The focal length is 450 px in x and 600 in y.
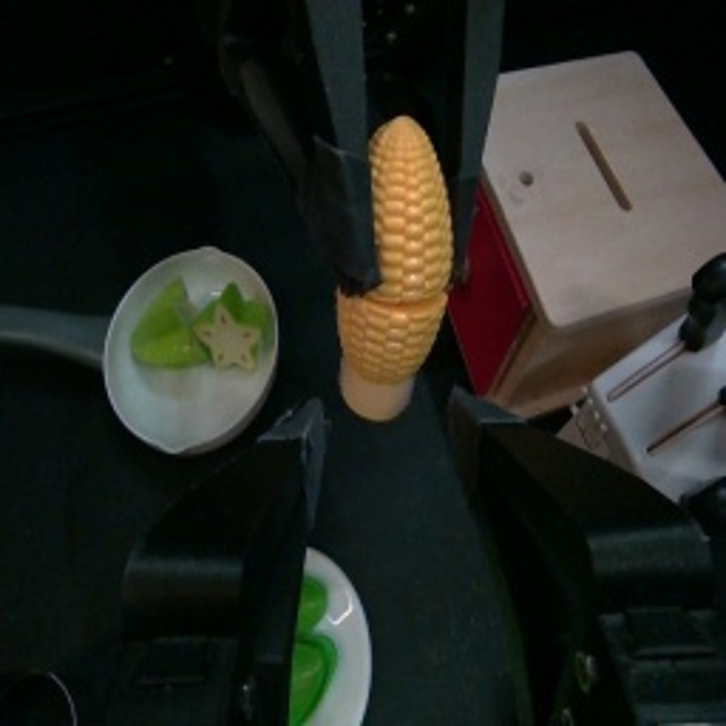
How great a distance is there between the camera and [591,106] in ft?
0.967

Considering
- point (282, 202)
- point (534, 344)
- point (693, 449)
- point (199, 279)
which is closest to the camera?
point (693, 449)

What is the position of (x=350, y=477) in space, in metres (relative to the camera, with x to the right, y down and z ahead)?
(-0.010, 0.058, 0.296)

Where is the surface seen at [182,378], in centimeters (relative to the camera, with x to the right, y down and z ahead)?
(-12.7, 0.9, 31.0)

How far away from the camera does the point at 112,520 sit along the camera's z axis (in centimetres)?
27.3

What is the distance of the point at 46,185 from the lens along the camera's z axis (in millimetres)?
376

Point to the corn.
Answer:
(389, 262)

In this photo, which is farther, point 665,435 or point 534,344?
point 534,344

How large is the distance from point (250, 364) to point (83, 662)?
0.159m

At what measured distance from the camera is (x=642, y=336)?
26.7cm

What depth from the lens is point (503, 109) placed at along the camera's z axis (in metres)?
0.287

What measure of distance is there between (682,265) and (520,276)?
9.1cm

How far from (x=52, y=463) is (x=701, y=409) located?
37.1 cm

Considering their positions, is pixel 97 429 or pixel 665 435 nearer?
pixel 665 435

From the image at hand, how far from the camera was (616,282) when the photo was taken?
0.240 metres

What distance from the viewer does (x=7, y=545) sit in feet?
0.861

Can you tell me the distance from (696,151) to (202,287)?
34.0 cm

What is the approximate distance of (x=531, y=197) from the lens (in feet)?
0.850
